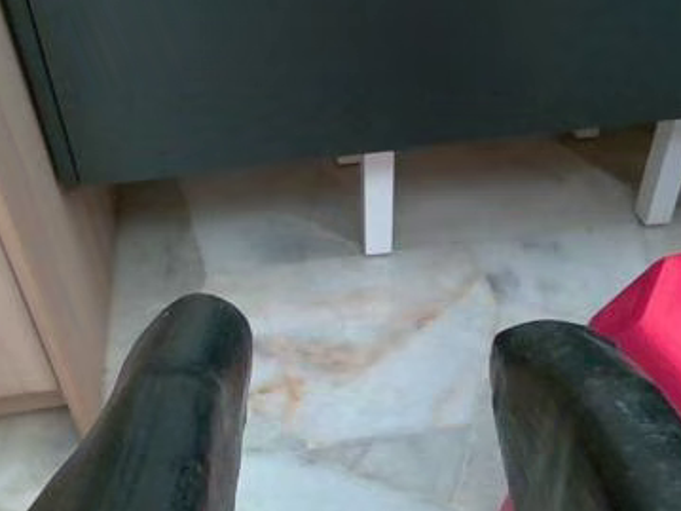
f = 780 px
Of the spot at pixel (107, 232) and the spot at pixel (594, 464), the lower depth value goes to the spot at pixel (594, 464).
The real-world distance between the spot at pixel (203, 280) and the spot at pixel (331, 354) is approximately two hundred twenty-three millimetres.
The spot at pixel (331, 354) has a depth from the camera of nine hundred thirty millimetres.
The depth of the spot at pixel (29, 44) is seven hundred sixteen millimetres.
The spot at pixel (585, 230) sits one thousand one hundred six millimetres from the camera.
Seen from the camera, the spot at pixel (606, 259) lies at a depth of one thousand fifty-five millimetres.
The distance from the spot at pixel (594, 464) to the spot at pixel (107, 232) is one thousand fourteen millimetres.
